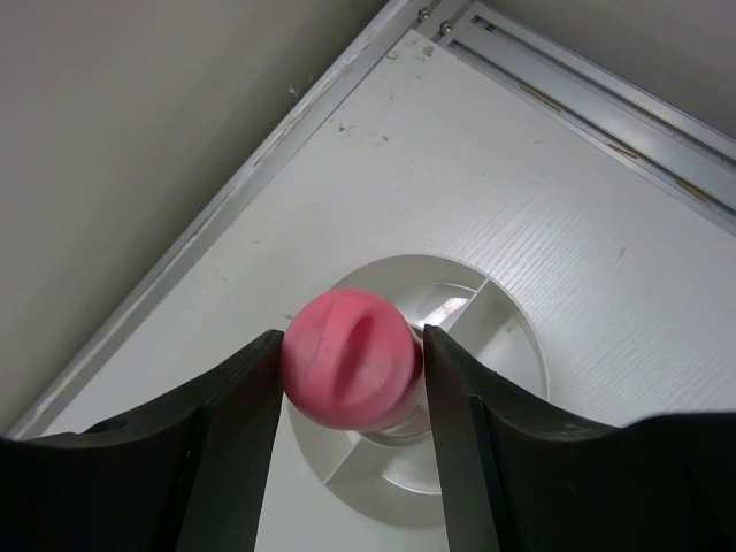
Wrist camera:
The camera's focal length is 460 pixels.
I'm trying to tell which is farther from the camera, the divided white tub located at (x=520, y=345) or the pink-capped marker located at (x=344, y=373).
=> The divided white tub is the farther one.
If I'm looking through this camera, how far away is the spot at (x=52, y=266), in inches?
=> Close to 16.3 in.
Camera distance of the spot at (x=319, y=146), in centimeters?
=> Around 42.2 cm.
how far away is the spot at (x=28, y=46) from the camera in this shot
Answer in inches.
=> I'd estimate 11.7 in.
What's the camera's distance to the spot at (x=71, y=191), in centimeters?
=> The camera is 38.1 cm from the spot at (x=71, y=191).
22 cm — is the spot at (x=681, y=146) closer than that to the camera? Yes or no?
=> no
